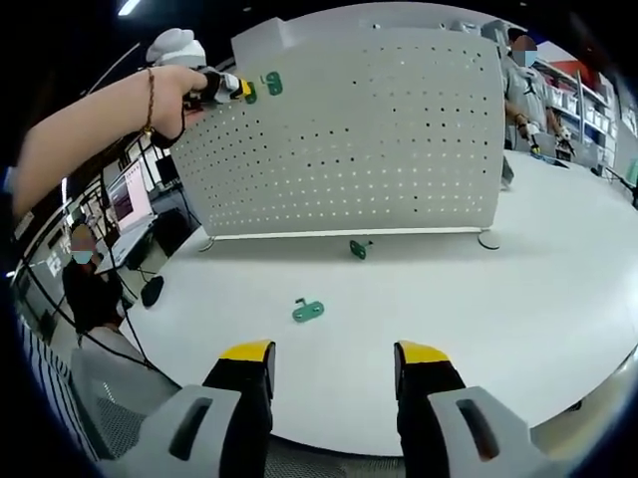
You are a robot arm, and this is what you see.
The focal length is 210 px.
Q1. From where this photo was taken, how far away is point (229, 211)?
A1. 465 millimeters

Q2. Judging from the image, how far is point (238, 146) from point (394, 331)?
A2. 415 millimeters

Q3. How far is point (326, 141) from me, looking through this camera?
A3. 320 millimeters

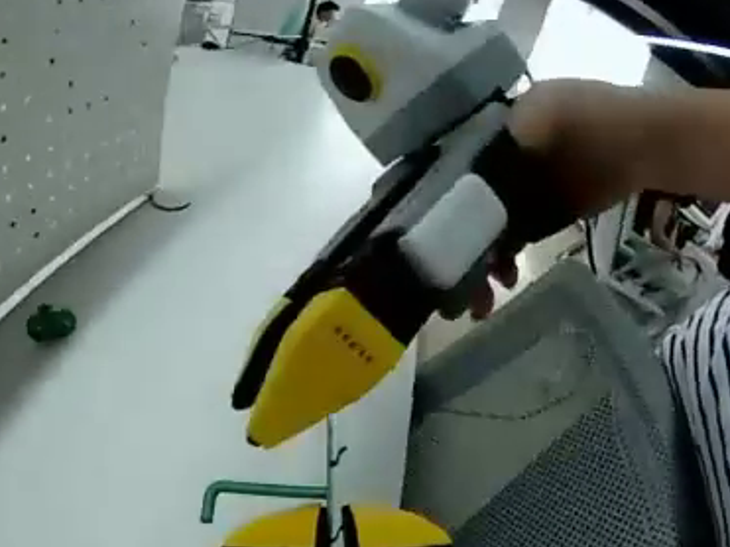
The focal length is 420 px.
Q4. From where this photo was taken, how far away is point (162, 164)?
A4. 564 millimeters

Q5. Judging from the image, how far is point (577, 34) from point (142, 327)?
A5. 6094 millimeters

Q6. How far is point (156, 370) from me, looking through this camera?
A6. 286 millimeters

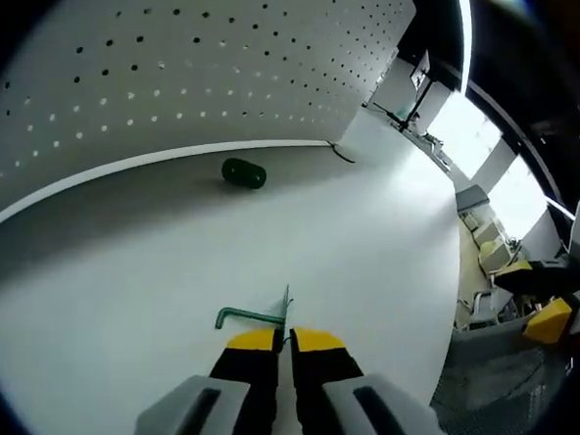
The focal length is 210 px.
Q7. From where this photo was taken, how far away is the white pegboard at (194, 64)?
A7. 131 millimeters

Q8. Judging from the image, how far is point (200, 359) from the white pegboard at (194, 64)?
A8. 223 millimeters

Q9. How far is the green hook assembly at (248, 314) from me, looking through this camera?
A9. 120 millimeters

